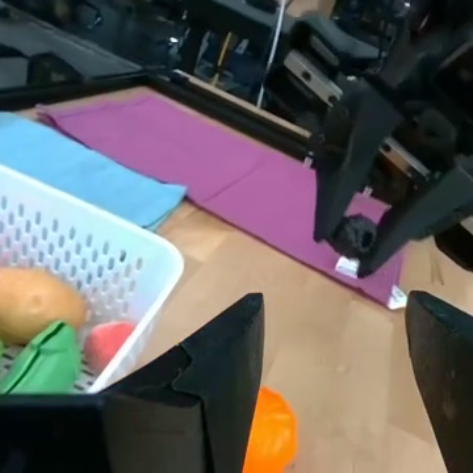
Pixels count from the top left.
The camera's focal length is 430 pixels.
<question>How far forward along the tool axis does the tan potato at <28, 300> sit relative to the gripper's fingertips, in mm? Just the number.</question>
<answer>114</answer>
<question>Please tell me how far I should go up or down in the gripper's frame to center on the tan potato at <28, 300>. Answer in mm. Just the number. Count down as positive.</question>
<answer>57</answer>
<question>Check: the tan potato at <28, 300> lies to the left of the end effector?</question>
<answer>Yes</answer>
